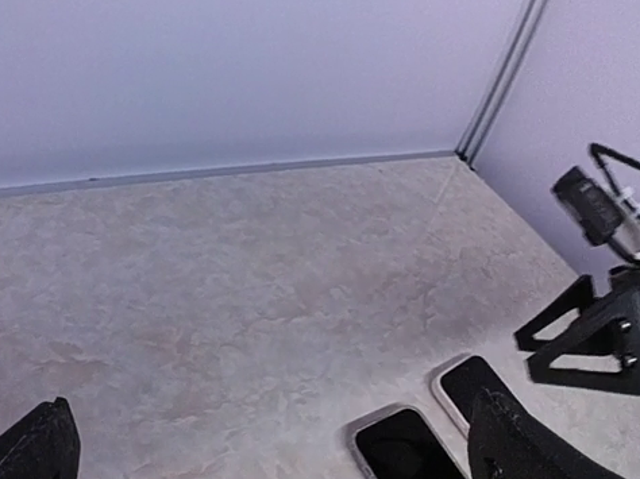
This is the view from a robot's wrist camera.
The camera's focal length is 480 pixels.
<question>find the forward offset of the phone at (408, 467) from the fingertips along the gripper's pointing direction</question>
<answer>Around 0.132 m</answer>
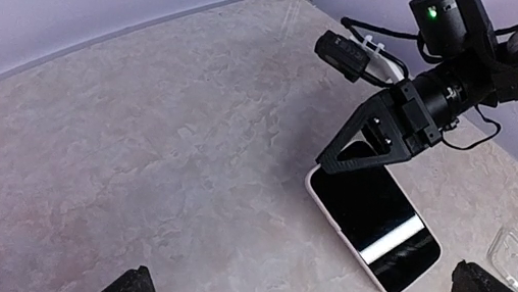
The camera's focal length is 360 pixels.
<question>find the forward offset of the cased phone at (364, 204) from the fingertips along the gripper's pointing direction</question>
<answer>Around 0.198 m</answer>
